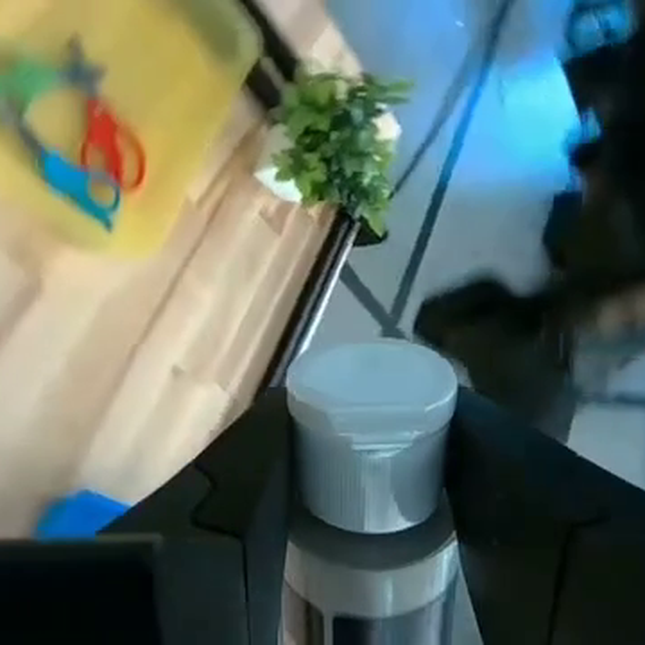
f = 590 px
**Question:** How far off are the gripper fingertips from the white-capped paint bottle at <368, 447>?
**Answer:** It measures 2.1 centimetres.

